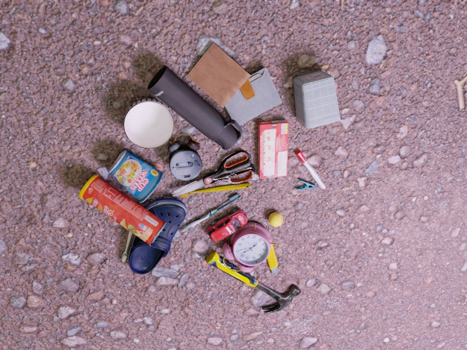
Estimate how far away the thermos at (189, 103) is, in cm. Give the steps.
Opposite edges: (154, 75), (236, 141)
Physical size parallel to the image plane: about 24.8 cm
Size in pixels = sqrt((236 - 154)^2 + (141 - 75)^2) = 105 px
Focal length: about 450 px
Depth = focal length * physical size / size in pixels = 450 * 24.8 / 105 = 106.3 cm
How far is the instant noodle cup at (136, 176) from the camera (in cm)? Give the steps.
Opposite edges: (113, 163), (155, 189)
Physical size parallel to the image plane: about 12.1 cm
Size in pixels = sqrt((155 - 113)^2 + (189 - 163)^2) = 49 px
Depth = focal length * physical size / size in pixels = 450 * 12.1 / 49 = 111.1 cm
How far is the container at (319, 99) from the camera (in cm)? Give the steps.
Opposite edges: (312, 72), (320, 126)
Physical size parallel to the image plane: about 13.1 cm
Size in pixels = sqrt((320 - 312)^2 + (126 - 72)^2) = 55 px
Depth = focal length * physical size / size in pixels = 450 * 13.1 / 55 = 107.2 cm
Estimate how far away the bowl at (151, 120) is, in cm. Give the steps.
Opposite edges: (123, 123), (174, 123)
Physical size parallel to the image plane: about 11.8 cm
Size in pixels = 174 - 123 = 51 px
Depth = focal length * physical size / size in pixels = 450 * 11.8 / 51 = 104.1 cm
